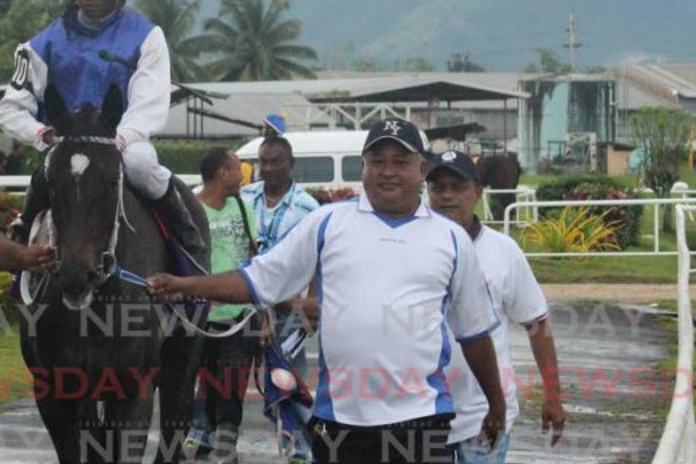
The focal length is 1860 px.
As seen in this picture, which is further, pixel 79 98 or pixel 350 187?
pixel 350 187

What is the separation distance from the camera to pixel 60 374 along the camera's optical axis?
24.1 feet

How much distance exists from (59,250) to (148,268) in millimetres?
752

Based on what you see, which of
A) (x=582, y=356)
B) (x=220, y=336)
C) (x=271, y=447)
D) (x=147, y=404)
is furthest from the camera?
(x=582, y=356)

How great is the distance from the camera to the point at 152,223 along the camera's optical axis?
7.77 meters

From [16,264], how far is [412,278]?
1.50 meters

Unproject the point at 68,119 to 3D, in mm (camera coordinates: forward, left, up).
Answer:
(7216, 1085, 438)

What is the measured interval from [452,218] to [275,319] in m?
4.14

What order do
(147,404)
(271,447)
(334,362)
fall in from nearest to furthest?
(334,362) < (147,404) < (271,447)

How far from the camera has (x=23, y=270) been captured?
6958mm

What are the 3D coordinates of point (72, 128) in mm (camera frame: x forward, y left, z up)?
(7185, 1065, 400)

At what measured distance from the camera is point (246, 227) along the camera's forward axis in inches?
436

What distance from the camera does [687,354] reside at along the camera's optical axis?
29.0ft

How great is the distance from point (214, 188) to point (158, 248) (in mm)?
3271

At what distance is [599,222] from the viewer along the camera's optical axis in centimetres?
2995

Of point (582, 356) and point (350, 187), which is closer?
point (582, 356)

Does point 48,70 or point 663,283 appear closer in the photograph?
point 48,70

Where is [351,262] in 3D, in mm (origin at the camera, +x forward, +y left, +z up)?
(6419, -11, -103)

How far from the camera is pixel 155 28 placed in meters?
7.86

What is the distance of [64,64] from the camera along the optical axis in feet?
25.0

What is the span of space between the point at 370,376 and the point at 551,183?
2955cm

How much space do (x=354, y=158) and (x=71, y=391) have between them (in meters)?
21.8

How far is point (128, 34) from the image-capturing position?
7.67 meters
